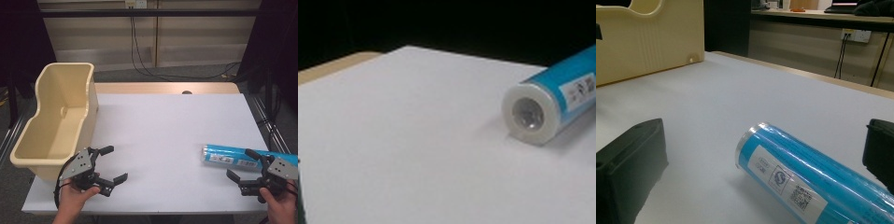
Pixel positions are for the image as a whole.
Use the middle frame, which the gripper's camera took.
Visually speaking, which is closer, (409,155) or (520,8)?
(409,155)

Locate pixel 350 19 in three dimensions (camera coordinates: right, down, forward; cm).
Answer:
(-27.1, -26.0, 116.7)

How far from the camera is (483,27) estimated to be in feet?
2.945

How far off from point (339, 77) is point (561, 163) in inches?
12.98

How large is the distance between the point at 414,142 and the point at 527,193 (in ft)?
0.400

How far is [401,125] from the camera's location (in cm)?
41.3

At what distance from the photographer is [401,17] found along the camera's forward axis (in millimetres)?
1043

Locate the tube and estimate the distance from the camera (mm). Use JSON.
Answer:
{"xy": [580, 82], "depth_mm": 393}

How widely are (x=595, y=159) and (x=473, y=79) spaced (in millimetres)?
233

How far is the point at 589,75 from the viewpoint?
1.334 feet

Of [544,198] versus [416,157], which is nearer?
[544,198]

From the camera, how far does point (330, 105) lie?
1.518ft

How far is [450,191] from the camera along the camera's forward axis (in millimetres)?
308

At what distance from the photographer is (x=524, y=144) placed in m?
0.381

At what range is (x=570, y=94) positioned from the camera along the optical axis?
1.245ft

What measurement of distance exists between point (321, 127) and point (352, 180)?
107 mm

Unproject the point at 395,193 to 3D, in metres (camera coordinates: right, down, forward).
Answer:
(-0.039, 0.062, 0.306)

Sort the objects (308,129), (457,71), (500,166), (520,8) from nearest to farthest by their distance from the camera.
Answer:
(500,166) → (308,129) → (457,71) → (520,8)
